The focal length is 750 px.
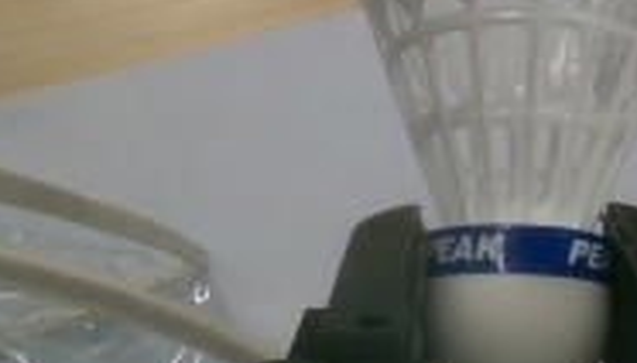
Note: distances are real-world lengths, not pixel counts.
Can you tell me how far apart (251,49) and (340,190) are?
0.100 meters

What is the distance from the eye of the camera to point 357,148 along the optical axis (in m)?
0.412

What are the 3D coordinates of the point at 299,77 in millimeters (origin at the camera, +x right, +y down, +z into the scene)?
(-8, -58, 431)

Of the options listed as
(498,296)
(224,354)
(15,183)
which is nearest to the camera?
(498,296)

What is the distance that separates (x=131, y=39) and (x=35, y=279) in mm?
315

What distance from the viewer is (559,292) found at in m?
0.086

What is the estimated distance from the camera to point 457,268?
8.9 centimetres

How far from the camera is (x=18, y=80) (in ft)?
1.421

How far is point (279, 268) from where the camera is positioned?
1.223ft

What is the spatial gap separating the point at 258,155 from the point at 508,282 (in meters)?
0.322

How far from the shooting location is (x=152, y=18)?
1.528ft

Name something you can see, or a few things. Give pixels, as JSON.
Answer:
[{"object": "shuttlecock", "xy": [518, 121]}]

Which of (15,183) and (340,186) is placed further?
(340,186)

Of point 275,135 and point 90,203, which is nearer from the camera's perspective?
point 90,203

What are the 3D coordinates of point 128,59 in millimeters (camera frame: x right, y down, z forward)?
(-104, -68, 448)

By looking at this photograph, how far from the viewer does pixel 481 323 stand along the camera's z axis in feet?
0.288

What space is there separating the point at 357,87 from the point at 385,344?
1.197ft

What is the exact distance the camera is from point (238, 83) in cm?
42.5
